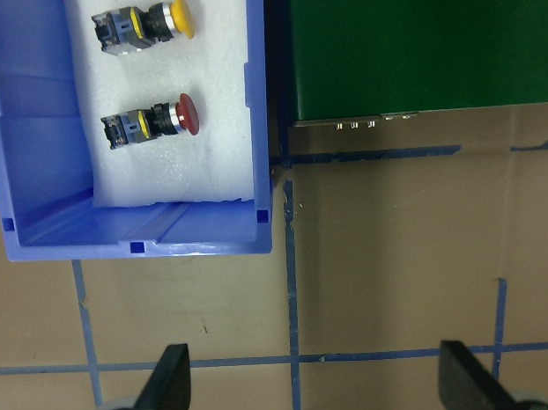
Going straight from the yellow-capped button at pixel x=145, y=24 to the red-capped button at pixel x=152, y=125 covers 8.5 cm.
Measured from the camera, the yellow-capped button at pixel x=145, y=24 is 34.9 cm away.
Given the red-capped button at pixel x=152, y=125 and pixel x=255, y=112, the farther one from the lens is the red-capped button at pixel x=152, y=125.
